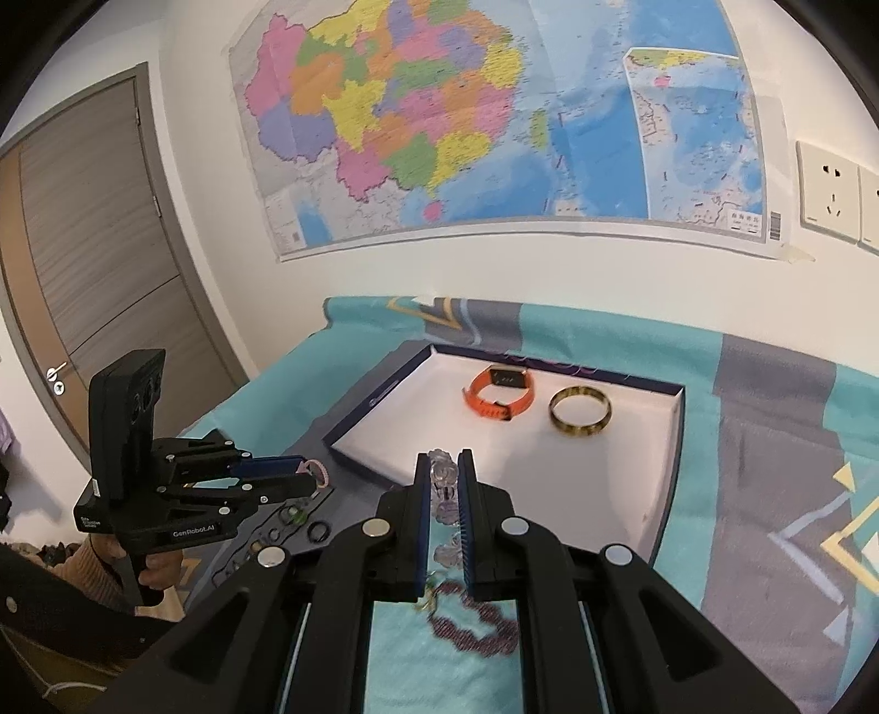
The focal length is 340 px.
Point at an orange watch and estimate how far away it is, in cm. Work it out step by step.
Location: (499, 375)
Edges: (479, 415), (525, 369)
Apparent size = sqrt((525 - 479)**2 + (415 - 369)**2) = 65 px
Real size ~ 6.8 cm
Depth = focal length * real size / apparent size = 340 * 6.8 / 65 = 35.6 cm
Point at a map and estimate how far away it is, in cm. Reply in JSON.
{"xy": [391, 120], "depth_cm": 35.6}
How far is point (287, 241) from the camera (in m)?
0.677
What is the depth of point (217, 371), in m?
1.276
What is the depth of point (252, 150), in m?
0.555
